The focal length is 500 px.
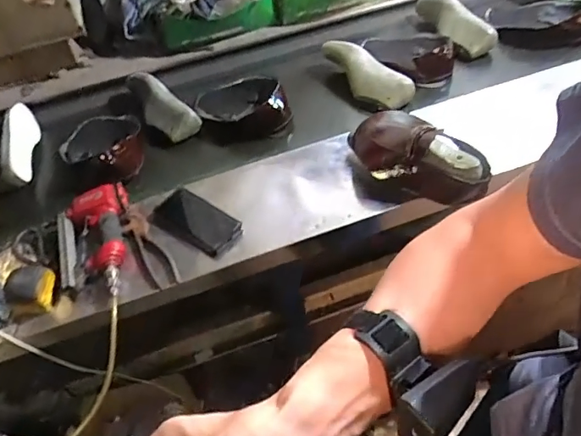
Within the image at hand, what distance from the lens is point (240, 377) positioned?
1496 millimetres

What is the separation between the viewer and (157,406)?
1.315 m

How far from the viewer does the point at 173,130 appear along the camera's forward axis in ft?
3.675

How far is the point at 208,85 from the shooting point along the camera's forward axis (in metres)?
1.242

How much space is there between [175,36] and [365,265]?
768 mm

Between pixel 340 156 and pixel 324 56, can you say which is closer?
pixel 340 156

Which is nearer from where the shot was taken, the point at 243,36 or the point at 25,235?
the point at 25,235

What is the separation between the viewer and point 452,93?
3.485 feet

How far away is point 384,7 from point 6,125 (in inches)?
37.05

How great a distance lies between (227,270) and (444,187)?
41.8cm

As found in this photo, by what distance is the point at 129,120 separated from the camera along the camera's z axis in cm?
113.4

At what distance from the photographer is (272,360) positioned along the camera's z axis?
4.899ft

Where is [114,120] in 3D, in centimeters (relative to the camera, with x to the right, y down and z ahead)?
(-40.3, -22.4, 114.5)

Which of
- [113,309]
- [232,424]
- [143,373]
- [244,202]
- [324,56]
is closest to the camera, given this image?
[232,424]

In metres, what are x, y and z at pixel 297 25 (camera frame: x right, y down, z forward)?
(0.019, -0.493, 1.284)

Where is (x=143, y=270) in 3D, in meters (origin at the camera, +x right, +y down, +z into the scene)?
(-0.261, 0.093, 0.887)

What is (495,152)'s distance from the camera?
118.2 centimetres

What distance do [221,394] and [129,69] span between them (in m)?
0.957

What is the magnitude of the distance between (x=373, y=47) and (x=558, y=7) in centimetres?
43.4

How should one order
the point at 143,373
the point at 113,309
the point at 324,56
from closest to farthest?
the point at 113,309 < the point at 324,56 < the point at 143,373

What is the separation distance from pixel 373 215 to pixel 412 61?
44.1 centimetres

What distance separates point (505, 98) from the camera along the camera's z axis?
3.542 feet
